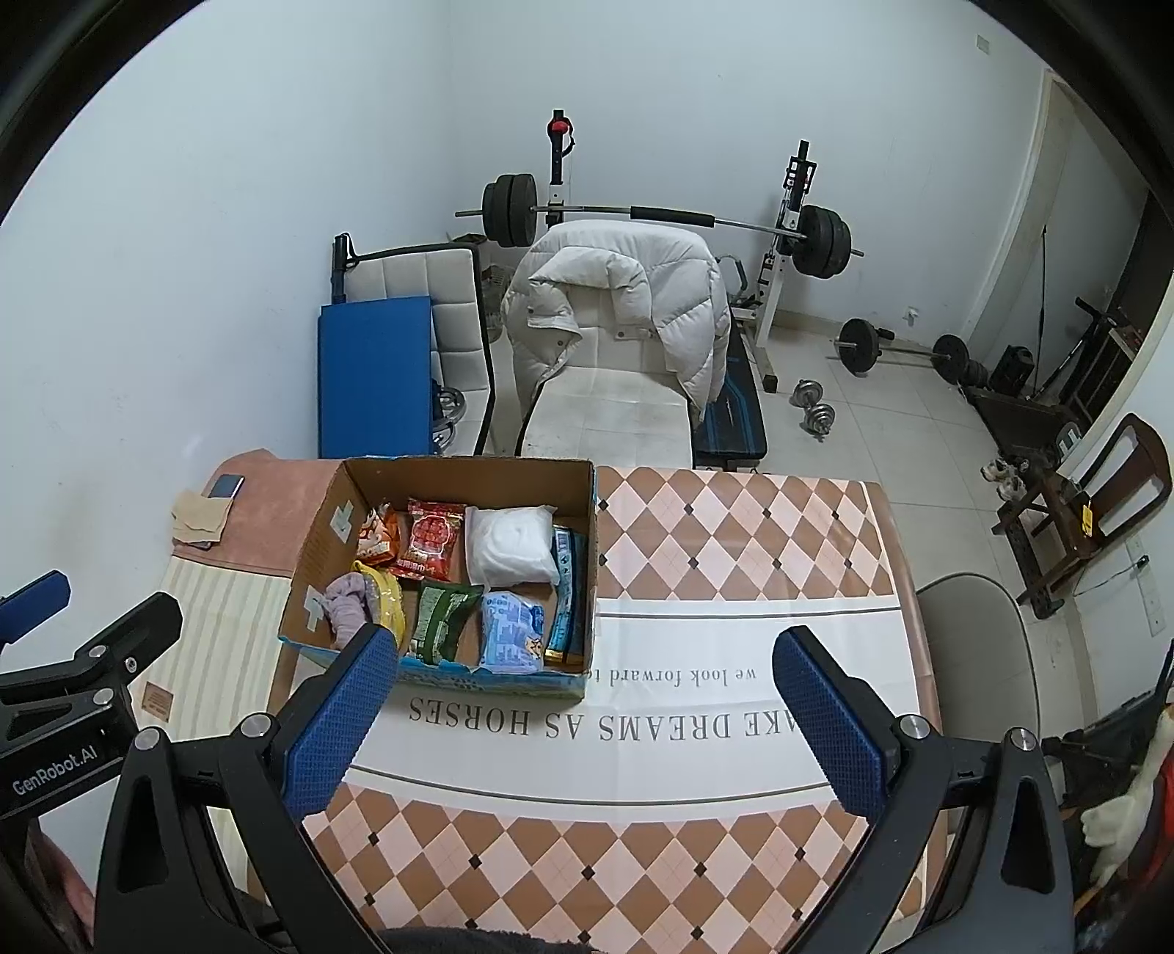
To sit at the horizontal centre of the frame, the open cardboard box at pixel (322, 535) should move right.
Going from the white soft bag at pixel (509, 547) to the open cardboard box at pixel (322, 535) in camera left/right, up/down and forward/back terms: 10 inches left, 0 inches up and 1 inch back.
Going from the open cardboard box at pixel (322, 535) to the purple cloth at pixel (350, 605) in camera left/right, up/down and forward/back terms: 2 inches right, 3 inches down and 1 inch back.
